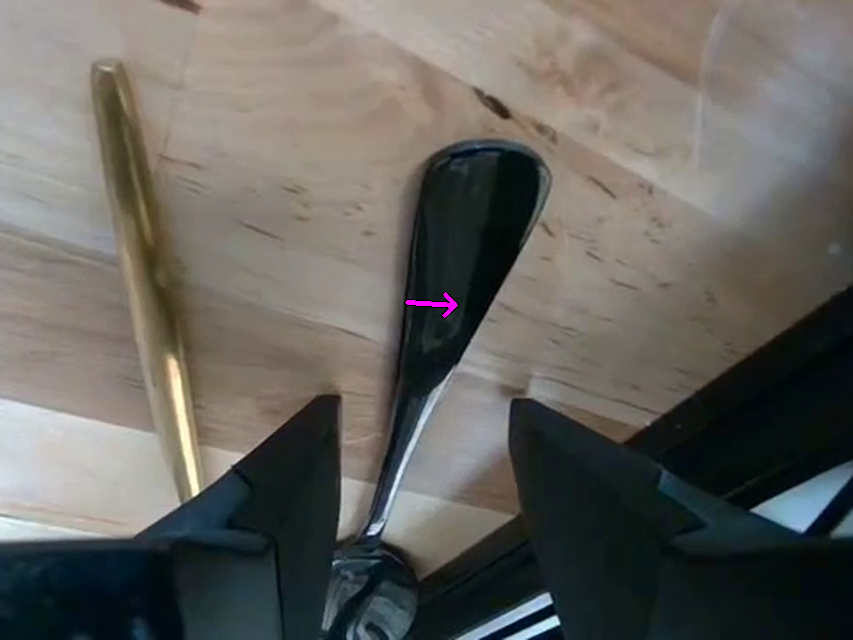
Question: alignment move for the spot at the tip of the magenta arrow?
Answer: I'd say 0 in right and 1 in up.

